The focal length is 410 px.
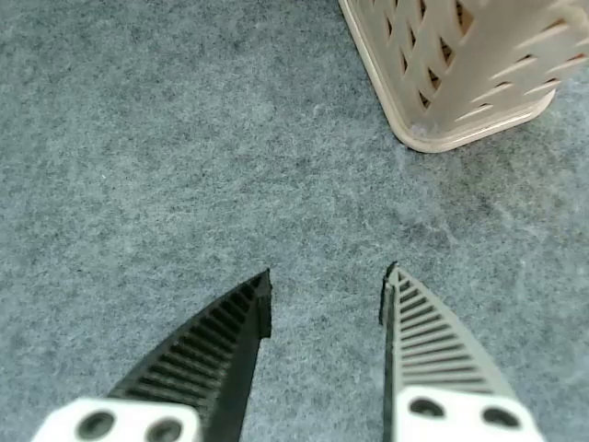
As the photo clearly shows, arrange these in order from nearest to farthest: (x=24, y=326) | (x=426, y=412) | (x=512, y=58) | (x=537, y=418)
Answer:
1. (x=426, y=412)
2. (x=512, y=58)
3. (x=537, y=418)
4. (x=24, y=326)

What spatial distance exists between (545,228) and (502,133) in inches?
1.66

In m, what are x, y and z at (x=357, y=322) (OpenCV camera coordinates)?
(0.026, 0.041, 0.167)

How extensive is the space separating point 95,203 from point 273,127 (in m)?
0.086

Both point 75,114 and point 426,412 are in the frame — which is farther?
point 75,114

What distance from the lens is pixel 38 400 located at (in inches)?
6.77

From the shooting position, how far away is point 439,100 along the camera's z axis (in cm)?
13.9

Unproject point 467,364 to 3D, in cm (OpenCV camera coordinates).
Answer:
(3.6, 3.0, 8.7)

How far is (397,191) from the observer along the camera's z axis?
174 mm

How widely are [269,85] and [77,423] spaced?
0.153 metres

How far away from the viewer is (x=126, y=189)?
7.27 inches

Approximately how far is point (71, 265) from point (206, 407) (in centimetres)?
13.0

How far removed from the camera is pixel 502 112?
0.158m

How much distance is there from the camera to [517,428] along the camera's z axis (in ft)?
0.229

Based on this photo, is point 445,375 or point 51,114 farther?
point 51,114

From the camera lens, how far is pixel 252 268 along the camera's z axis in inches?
6.84

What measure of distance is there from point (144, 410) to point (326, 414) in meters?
0.104

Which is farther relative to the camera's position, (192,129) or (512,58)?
(192,129)

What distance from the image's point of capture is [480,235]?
0.168 meters

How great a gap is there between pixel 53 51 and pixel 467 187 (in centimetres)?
20.1

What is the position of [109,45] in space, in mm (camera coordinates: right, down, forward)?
(-87, -83, 198)

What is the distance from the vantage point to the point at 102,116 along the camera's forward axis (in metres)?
0.192

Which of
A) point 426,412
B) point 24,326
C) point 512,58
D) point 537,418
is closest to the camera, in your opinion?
point 426,412
